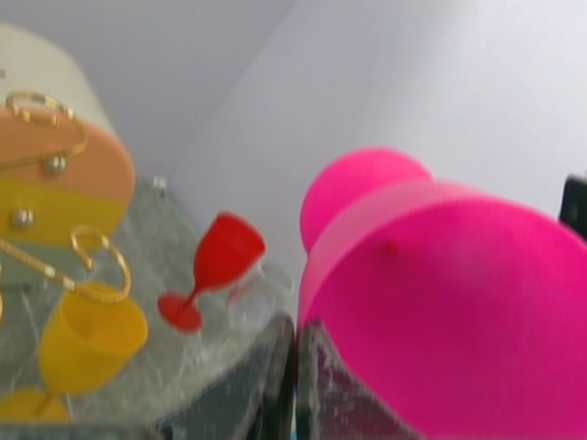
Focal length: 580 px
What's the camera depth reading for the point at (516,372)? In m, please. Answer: 0.162 m
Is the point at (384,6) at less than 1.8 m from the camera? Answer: yes
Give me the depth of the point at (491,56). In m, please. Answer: 0.859 m
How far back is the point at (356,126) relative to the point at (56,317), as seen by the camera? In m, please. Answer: 0.466 m
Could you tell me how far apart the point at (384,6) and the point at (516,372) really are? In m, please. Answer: 0.868 m
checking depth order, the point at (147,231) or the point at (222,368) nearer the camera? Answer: the point at (222,368)
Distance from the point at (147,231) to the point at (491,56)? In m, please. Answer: 0.610 m
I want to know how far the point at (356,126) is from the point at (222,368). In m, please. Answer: 0.445 m
